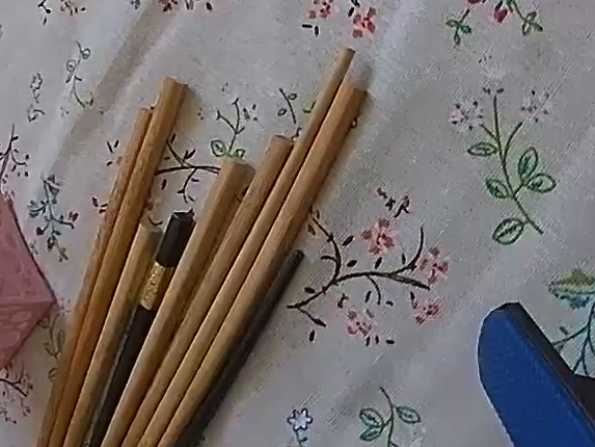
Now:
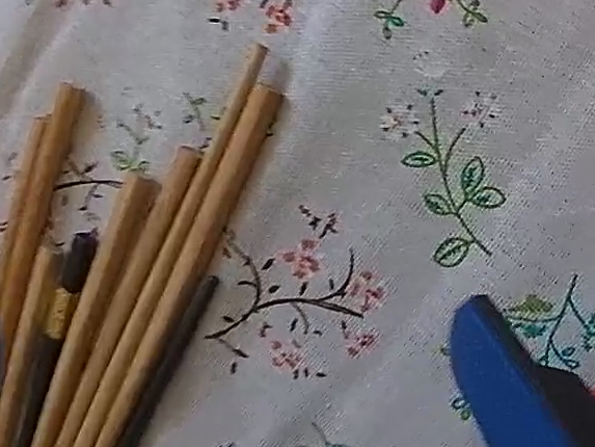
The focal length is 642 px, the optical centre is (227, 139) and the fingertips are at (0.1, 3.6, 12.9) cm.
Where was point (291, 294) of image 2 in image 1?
[367, 268]
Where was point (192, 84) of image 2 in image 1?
[286, 81]
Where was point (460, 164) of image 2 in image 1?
[517, 153]
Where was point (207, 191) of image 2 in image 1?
[296, 175]
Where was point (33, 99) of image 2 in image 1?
[138, 93]
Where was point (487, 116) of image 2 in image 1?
[541, 112]
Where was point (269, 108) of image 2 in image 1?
[354, 104]
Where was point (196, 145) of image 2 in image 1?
[289, 134]
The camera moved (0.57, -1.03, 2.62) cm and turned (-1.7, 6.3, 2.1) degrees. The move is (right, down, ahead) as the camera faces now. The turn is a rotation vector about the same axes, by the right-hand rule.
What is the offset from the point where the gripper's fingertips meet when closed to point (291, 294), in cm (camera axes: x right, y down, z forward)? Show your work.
In image 1: (367, 268)
Lens distortion: small
Without the rotation = (367, 268) rotated by (1.7, -6.3, -2.1) degrees = (298, 242)
Parallax in y = 242 - 294 = -52 px
Pixels from centre = 242 - 139 = 103 px
Depth = (focal length * move down - pixels from centre * move ahead) / parallax = (642 * (-1.03) - 103 * 2.62) / (-52) = (-661.26 - 269.86) / (-52) = -931.12 / (-52) = 17.9 cm
Right of the camera = (x - centre x) * depth / focal length = (291 - 227) * 17.9 / 642 = 1.8 cm
Down from the camera = (y - centre y) * depth / focal length = (294 - 139) * 17.9 / 642 = 4.3 cm
Offset = (right, down, depth) - fingertips = (1.8, 4.3, 17.9) - (0.1, 3.6, 12.9) = (1.7, 0.7, 5.0) cm
Between the fingers? no
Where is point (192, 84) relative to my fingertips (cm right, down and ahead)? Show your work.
In image 1: (286, 81)
Lens distortion: small
Without the rotation = (286, 81) rotated by (1.7, -6.3, -2.1) degrees = (213, 61)
Parallax in y = 61 - 84 = -23 px
Pixels from centre = 61 - 139 = -78 px
Depth = (focal length * move down - pixels from centre * move ahead) / parallax = (642 * (-1.03) - (-78) * 2.62) / (-23) = (-661.26 - (-204.36)) / (-23) = -456.9 / (-23) = 19.9 cm
Right of the camera = (x - centre x) * depth / focal length = (192 - 227) * 19.9 / 642 = -1.1 cm
Down from the camera = (y - centre y) * depth / focal length = (84 - 139) * 19.9 / 642 = -1.7 cm
Offset = (right, down, depth) - fingertips = (-1.1, -1.7, 19.9) - (0.1, 3.6, 12.9) = (-1.2, -5.3, 7.0) cm
Between the fingers? no
